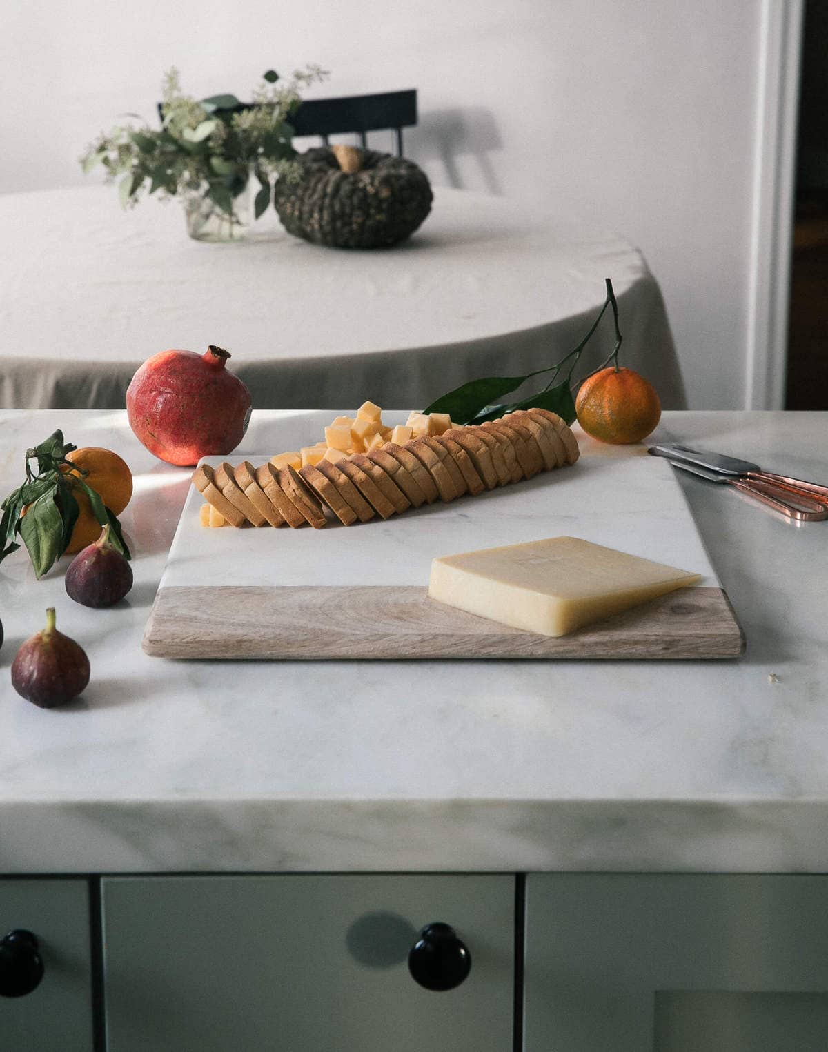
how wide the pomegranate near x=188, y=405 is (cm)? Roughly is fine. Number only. 9
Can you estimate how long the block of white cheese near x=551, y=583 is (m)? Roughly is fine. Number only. 0.16
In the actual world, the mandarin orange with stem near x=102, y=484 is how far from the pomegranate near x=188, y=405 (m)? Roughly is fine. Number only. 0.12
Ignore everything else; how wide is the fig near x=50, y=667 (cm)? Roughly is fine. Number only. 4
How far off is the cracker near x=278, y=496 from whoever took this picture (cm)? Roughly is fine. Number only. 118
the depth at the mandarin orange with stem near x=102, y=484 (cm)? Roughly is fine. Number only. 122
